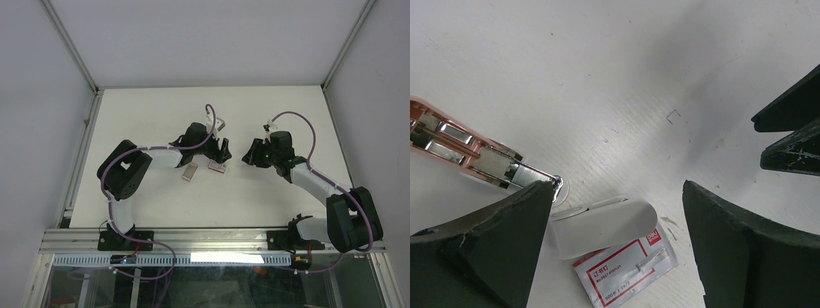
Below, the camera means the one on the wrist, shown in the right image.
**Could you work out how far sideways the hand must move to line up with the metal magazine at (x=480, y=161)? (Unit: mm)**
79 millimeters to the left.

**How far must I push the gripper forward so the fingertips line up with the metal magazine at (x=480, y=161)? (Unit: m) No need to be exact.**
0.01 meters.

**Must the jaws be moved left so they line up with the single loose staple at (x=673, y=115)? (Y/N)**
N.

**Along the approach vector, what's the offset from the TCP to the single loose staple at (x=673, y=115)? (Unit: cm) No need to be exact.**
8 centimeters.

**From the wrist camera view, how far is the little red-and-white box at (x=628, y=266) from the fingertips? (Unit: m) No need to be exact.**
0.06 meters.

